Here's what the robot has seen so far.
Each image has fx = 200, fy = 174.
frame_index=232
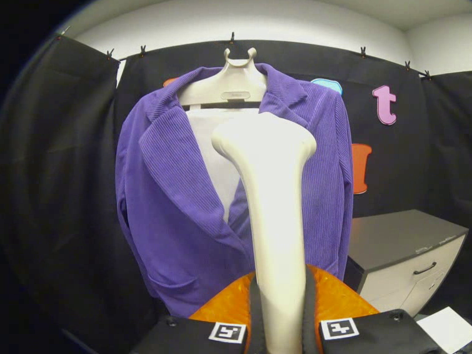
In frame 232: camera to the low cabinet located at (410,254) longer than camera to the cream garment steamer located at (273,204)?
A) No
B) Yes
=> B
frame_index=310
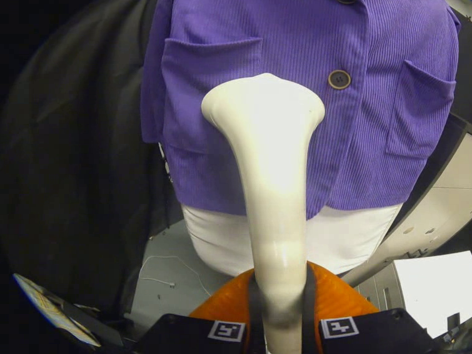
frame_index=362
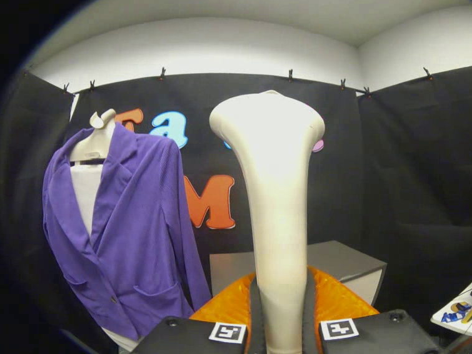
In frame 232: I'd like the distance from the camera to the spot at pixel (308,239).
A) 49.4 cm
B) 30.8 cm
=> B
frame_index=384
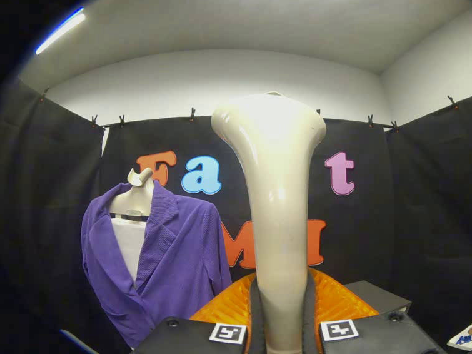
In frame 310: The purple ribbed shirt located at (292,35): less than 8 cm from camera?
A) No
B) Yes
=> A
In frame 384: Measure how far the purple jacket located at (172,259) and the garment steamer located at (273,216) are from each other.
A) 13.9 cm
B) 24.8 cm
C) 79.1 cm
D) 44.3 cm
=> D
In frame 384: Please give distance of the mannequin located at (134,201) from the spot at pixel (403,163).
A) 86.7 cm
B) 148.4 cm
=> B
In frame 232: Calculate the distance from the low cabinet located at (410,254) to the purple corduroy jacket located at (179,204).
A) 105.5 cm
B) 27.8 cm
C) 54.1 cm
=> C
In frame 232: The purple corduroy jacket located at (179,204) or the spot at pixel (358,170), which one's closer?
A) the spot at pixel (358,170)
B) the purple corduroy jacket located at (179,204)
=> B
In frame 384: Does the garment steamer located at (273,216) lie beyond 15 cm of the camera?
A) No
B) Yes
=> A
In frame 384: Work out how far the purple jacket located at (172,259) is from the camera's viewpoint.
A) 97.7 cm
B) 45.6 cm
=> B
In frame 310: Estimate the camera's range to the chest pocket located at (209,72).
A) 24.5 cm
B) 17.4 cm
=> B
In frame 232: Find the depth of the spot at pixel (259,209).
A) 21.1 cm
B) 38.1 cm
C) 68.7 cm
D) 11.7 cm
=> D
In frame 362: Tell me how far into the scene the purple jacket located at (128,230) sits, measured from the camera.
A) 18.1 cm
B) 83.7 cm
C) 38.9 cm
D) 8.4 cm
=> C
